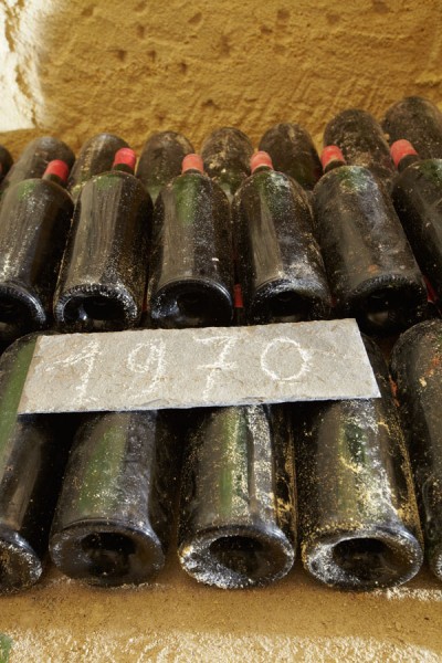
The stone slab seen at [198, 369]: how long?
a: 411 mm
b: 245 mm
b
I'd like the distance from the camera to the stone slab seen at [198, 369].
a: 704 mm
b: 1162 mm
a
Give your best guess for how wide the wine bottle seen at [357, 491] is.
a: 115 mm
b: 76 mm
b
